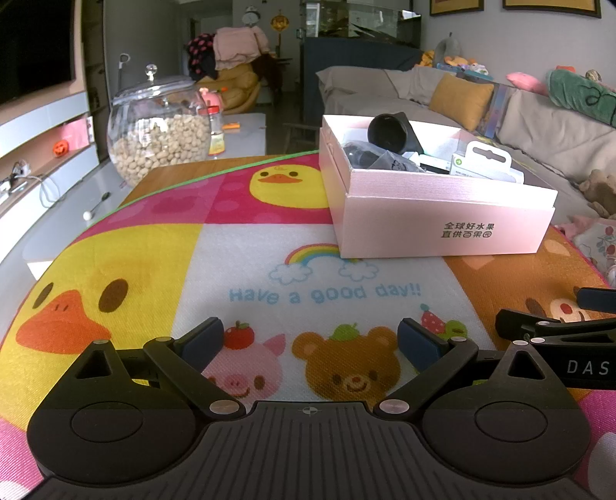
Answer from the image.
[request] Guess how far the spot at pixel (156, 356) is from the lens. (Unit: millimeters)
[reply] 76 mm
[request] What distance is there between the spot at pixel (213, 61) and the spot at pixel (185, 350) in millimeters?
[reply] 2673 mm
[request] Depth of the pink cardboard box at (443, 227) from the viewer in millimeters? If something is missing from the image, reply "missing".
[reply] 195 mm
